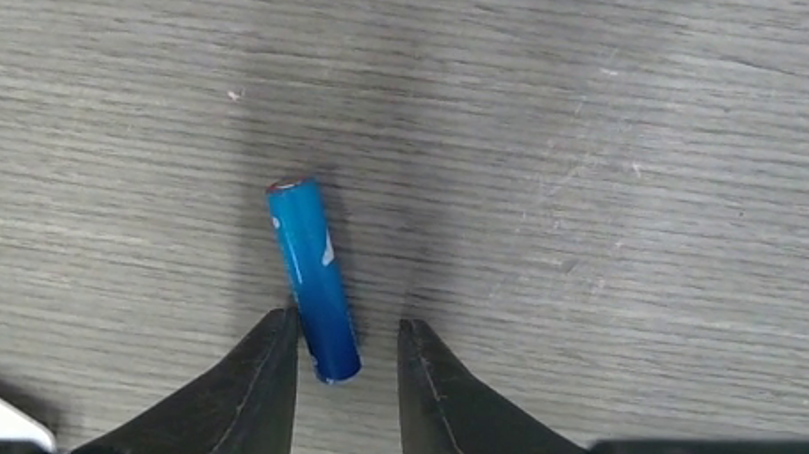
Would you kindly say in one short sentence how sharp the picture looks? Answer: The picture looks a little soft, without crisp fine detail.
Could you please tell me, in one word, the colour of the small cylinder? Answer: Blue
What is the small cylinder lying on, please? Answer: A wood-grain surface
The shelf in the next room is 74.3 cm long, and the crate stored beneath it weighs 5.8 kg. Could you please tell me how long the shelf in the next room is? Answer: 74.3 cm
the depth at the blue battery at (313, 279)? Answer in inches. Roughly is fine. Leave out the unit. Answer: 5
